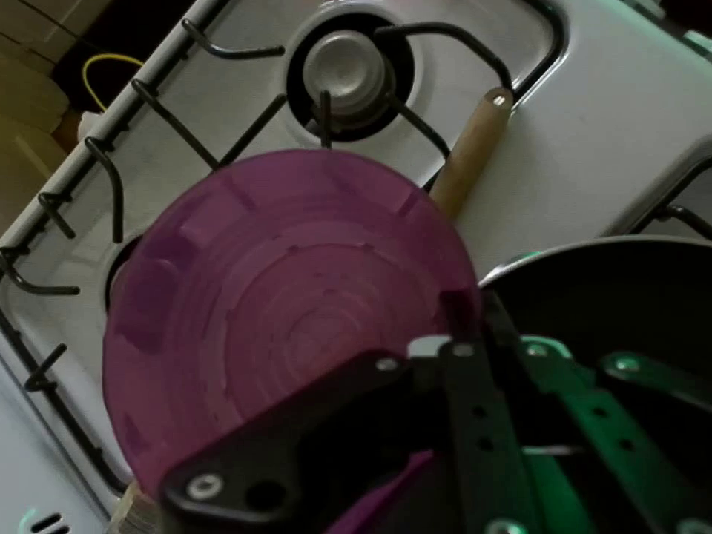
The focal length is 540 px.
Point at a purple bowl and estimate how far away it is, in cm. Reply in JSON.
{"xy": [302, 297], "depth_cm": 19.1}
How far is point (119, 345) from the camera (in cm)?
17.3
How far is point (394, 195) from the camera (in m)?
0.176
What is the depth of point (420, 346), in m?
0.141
